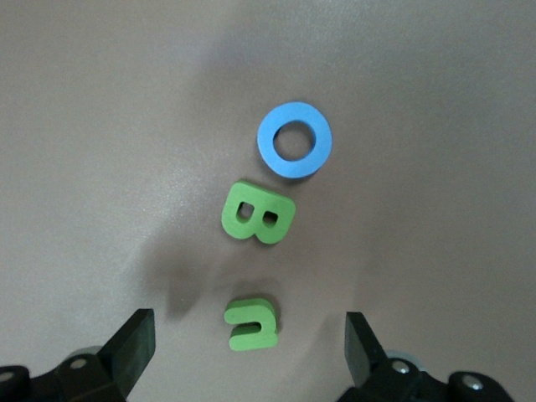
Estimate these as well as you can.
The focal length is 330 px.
what's the in-plane offset to the small green letter at (251,323) from the tool tip's line
(in meters) 0.001 right, 0.002 up
